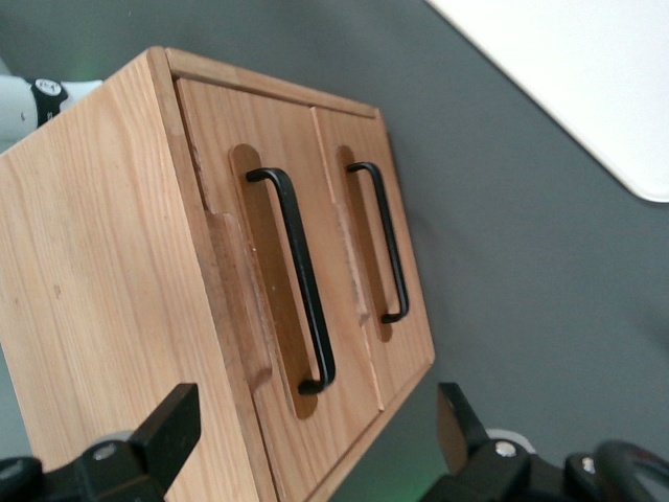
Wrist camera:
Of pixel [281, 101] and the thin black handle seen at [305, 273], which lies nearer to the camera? the thin black handle seen at [305, 273]
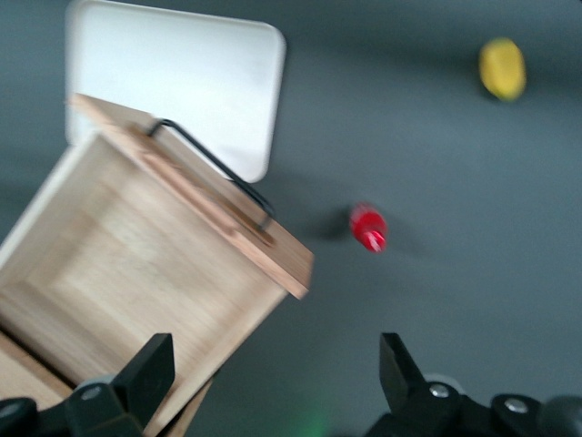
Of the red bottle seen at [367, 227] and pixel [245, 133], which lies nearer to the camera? the red bottle seen at [367, 227]
